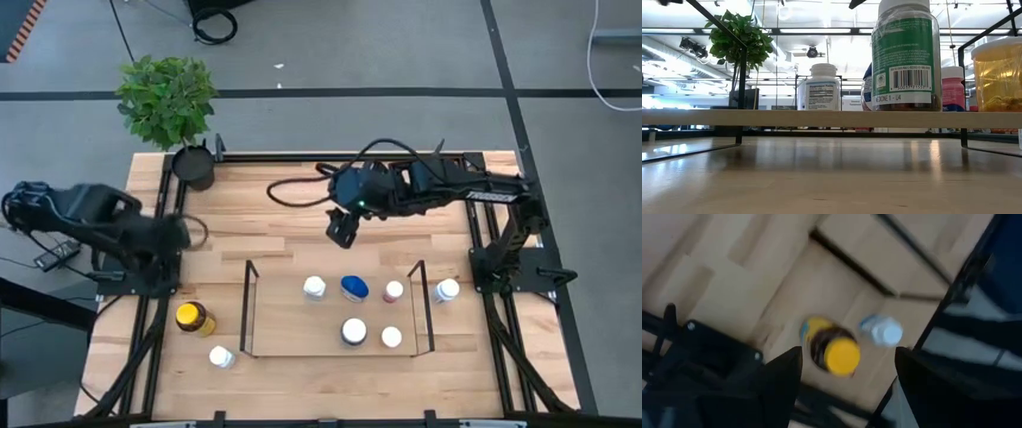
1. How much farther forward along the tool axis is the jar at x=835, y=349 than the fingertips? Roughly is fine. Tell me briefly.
13 centimetres or so.
